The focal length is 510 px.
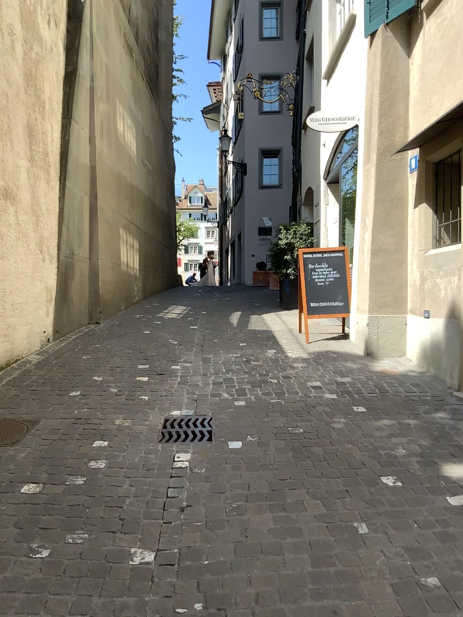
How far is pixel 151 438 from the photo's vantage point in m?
3.45

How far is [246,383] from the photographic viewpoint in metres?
4.68

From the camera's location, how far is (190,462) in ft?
10.2

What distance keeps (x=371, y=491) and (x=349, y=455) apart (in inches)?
17.6

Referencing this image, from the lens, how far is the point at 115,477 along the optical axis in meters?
2.88

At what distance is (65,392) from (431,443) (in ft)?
9.52

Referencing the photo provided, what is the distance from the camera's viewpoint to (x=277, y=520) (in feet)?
8.08

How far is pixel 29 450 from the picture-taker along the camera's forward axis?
3199mm

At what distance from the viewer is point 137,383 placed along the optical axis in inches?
184

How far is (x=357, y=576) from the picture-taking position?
2.07m

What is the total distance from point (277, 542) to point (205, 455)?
0.98 metres

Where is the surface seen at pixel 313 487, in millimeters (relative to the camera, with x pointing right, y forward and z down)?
(437, 2775, 973)

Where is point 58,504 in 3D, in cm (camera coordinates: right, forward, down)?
(-88, 258, 99)

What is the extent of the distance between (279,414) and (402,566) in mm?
1831

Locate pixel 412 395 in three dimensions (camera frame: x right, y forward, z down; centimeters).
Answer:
(149, 425, 73)

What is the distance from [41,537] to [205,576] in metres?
0.78

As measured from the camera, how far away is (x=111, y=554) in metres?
2.22
